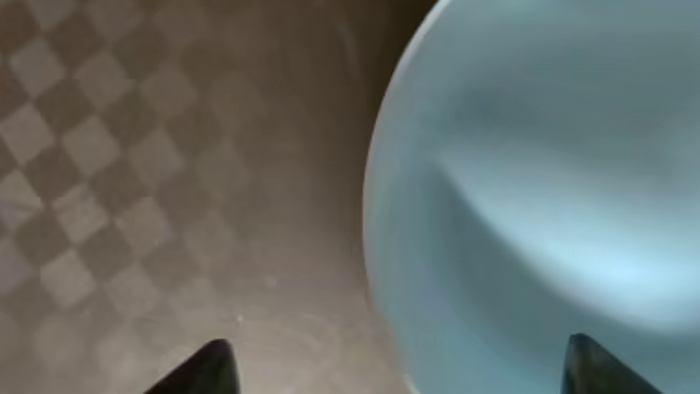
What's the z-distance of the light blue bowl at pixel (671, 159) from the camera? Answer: About 14 centimetres
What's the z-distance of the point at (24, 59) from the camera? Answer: About 16 centimetres
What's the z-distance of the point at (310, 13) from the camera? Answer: About 15 centimetres
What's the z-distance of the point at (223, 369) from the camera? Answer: About 9 centimetres
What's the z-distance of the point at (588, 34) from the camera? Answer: About 14 centimetres
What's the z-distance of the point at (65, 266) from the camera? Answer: About 16 centimetres
